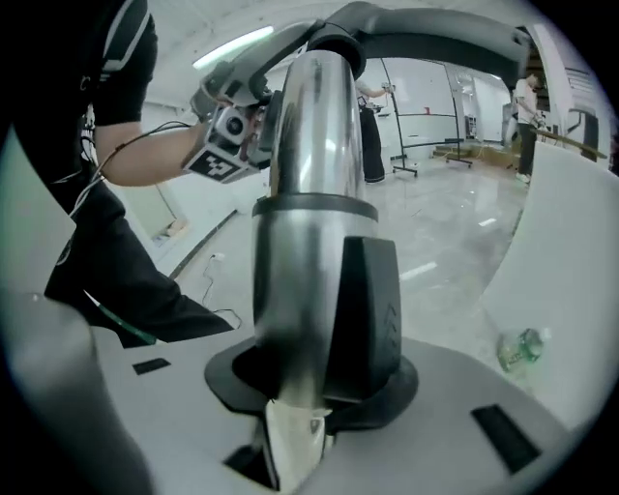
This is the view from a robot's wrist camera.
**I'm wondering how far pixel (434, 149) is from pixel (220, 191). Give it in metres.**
5.1

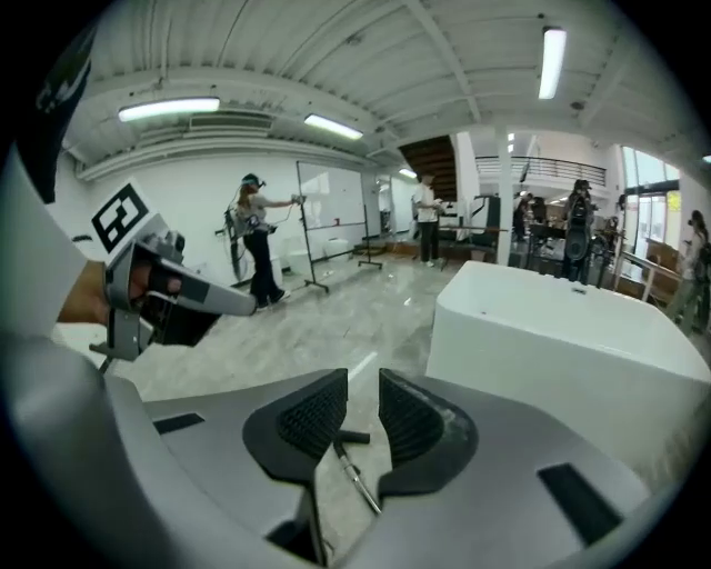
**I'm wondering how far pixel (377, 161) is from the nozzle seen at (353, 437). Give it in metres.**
5.7

